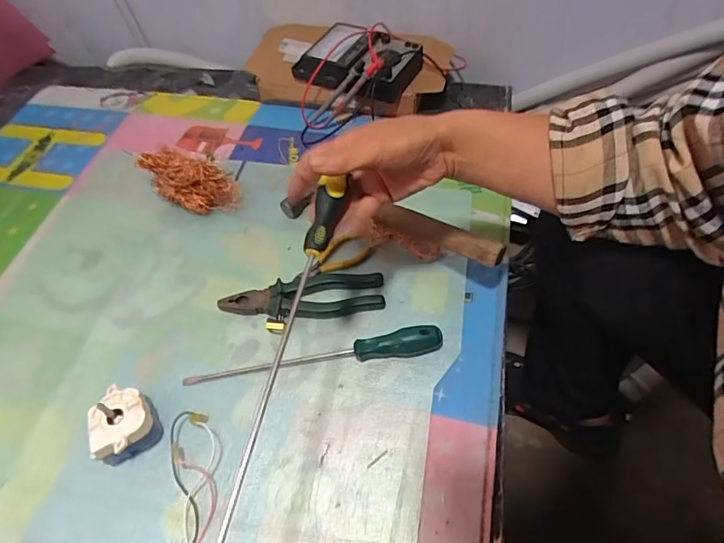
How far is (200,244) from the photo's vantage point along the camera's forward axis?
61.8 cm

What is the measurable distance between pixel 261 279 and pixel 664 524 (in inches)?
23.58

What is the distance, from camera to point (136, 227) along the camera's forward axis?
645 millimetres

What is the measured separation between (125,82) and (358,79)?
1.509 feet

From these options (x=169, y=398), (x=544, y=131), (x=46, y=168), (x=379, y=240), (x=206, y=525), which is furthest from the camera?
(x=46, y=168)

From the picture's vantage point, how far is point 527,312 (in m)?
0.844

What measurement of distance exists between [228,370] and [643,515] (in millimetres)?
563

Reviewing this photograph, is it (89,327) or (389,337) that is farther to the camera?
(89,327)

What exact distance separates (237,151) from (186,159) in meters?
0.106

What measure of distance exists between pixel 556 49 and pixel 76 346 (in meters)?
0.866

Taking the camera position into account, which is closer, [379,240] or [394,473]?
[394,473]

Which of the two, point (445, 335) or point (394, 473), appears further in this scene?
point (445, 335)

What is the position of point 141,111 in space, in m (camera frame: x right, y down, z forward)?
(-0.366, -0.265, 0.763)

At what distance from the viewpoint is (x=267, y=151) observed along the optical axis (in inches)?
28.48

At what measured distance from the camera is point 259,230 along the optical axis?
632 millimetres

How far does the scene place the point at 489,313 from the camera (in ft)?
1.803

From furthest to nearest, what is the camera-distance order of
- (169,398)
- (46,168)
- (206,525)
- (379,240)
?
(46,168)
(379,240)
(169,398)
(206,525)

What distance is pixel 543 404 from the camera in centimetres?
69.2

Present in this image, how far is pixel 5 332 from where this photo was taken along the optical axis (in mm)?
567

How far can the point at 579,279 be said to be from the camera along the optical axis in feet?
1.490

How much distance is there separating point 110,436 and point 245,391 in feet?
0.438

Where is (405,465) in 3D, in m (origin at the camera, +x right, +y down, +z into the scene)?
(0.042, 0.188, 0.466)

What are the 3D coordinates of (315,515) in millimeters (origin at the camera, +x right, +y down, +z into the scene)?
(-44, 228, 450)
